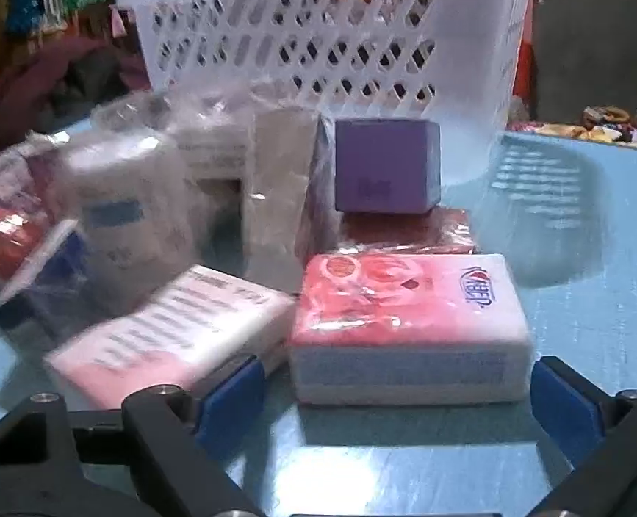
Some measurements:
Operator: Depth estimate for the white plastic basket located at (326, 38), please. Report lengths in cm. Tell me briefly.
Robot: 29.2 centimeters.
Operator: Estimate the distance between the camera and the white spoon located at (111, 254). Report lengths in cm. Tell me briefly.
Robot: I don't see a white spoon.
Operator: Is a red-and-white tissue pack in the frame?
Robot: yes
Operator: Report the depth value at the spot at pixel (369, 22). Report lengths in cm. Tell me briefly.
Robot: 27.5 centimeters or so.
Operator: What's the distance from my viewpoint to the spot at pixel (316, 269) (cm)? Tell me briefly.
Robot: It's roughly 19.1 centimeters from the lens.
